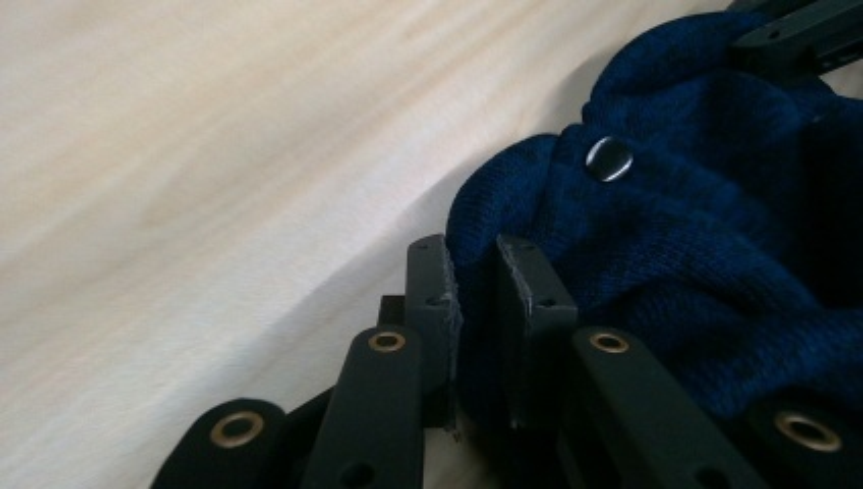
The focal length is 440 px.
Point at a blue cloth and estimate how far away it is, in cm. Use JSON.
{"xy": [703, 249], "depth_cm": 8.8}
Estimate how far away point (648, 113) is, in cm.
13.1
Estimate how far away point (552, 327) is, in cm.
7.4
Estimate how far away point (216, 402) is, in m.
0.105
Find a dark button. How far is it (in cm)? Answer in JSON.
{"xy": [609, 157], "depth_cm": 11.2}
